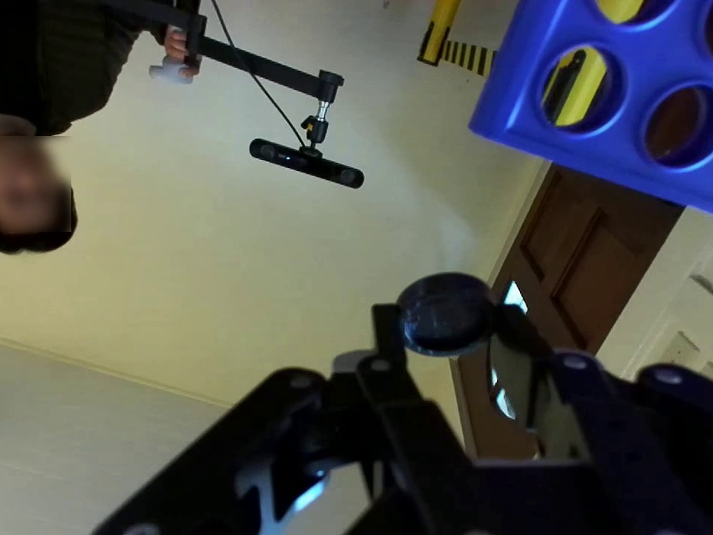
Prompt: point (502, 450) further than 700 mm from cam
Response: Yes.

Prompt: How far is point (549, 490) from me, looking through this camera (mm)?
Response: About 90 mm.

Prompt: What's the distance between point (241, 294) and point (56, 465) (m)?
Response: About 0.850 m.

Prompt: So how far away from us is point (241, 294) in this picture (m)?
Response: About 2.104 m.

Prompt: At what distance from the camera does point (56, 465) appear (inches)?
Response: About 72.6 in.

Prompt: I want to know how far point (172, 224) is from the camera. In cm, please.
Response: About 199.3 cm.

